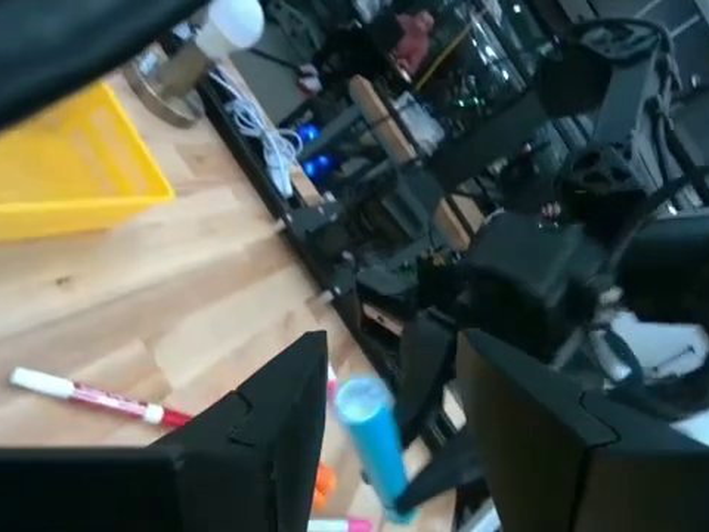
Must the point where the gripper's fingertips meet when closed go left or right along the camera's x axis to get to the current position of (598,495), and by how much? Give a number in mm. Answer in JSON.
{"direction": "right", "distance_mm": 20}

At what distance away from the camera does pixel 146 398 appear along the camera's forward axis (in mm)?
321

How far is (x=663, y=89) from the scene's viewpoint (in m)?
0.413

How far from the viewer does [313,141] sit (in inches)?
78.14

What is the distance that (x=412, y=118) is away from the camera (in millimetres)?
2076

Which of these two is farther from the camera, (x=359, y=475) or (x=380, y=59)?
(x=380, y=59)

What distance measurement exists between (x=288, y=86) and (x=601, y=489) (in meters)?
4.211

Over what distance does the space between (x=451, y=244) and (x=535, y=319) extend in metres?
1.627

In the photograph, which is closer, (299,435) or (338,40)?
(299,435)

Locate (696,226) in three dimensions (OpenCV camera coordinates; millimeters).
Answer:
(169, -19, 234)

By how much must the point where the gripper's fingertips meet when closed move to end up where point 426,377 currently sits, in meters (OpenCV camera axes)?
(0.026, 0.036, 0.132)

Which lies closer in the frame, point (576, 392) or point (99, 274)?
point (576, 392)

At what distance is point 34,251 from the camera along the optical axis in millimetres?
310

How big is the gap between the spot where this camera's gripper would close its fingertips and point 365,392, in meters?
0.071

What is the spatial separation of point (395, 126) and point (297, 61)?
9.915 ft

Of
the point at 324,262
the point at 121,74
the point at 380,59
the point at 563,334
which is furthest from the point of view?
the point at 380,59

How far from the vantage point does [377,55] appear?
4.121 m

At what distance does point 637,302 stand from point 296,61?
470.6 centimetres

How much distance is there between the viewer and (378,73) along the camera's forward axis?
4.161 meters

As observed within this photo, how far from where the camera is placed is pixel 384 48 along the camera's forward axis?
414.7cm

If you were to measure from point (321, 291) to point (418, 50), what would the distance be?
406.1cm

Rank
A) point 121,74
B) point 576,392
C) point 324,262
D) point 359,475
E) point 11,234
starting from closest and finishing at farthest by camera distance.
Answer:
point 576,392 → point 11,234 → point 359,475 → point 121,74 → point 324,262

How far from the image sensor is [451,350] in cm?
24.8

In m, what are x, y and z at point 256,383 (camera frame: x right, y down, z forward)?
(-0.016, 0.019, 0.077)

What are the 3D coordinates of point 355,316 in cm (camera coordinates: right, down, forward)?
(0.1, 6.6, 61.7)

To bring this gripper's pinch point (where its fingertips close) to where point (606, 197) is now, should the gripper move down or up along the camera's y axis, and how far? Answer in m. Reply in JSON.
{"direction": "up", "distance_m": 0.063}

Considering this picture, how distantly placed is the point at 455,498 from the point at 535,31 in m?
4.475
